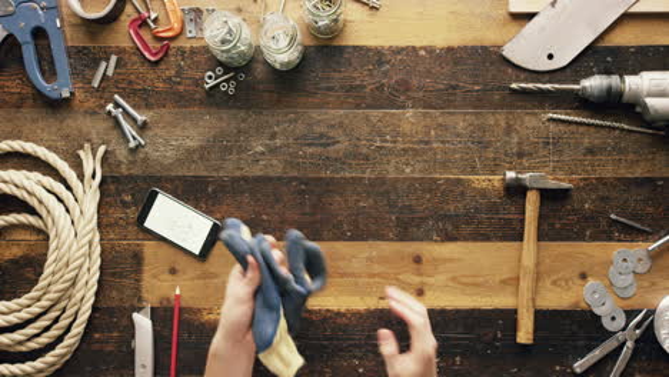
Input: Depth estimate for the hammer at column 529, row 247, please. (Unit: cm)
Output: About 128.1 centimetres
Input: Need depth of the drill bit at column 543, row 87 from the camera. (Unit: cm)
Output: About 129.5 centimetres
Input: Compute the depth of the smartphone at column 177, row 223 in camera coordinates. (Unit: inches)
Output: About 51.5 inches
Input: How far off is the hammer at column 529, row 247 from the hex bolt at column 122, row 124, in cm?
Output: About 72.9 centimetres
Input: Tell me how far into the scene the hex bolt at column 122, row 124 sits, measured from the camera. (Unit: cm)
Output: About 131.2 centimetres
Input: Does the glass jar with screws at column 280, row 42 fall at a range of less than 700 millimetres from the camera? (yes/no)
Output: No
